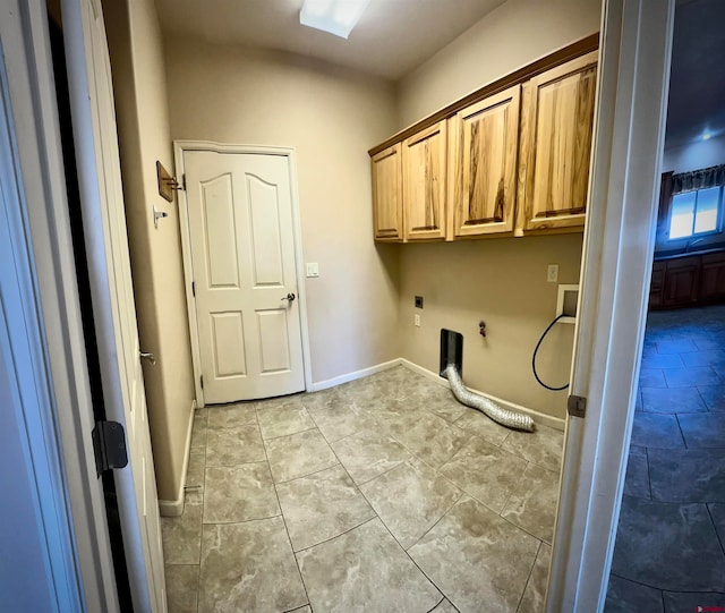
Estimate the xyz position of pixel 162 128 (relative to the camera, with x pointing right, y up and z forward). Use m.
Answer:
(-1.30, 1.16, 1.95)

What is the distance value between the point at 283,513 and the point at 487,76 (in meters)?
3.14

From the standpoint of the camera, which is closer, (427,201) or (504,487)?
(504,487)

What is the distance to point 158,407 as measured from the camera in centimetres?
148

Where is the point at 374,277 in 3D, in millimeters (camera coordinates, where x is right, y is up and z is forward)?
(126, 311, 3158)

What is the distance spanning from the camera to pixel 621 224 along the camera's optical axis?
68cm

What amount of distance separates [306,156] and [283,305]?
1.34 metres

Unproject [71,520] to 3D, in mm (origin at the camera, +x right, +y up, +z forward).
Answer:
(-444, -327, 457)

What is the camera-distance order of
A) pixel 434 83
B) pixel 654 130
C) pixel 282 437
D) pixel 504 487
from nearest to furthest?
1. pixel 654 130
2. pixel 504 487
3. pixel 282 437
4. pixel 434 83

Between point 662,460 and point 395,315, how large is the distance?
2.28 metres

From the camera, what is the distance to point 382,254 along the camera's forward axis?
10.4 feet

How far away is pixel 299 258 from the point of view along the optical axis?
107 inches

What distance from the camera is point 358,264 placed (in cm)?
305

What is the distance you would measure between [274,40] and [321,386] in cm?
296

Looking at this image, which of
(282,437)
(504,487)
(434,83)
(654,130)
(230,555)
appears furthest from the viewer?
(434,83)

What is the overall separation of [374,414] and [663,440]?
1827 mm

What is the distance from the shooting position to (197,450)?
6.81ft

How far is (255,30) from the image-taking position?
7.25 feet

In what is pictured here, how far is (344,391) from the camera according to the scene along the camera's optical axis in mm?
2922

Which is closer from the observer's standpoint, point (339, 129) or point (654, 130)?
point (654, 130)

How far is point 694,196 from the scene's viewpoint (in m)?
3.02

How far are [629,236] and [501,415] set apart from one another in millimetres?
1934
